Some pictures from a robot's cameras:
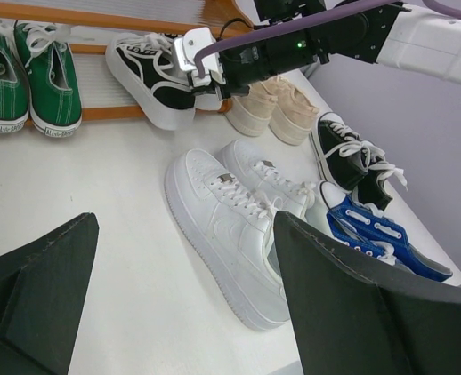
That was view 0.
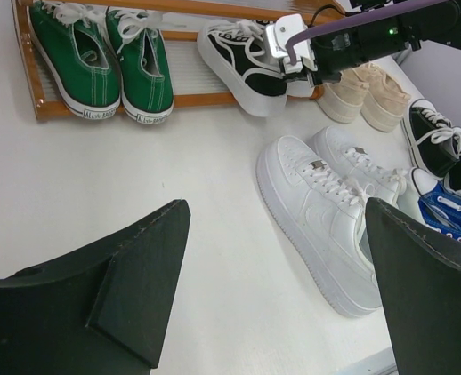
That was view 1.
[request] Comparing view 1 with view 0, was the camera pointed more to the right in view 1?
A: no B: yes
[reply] A
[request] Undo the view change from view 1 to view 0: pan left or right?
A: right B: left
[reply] B
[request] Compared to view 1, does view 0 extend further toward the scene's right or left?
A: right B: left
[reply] A
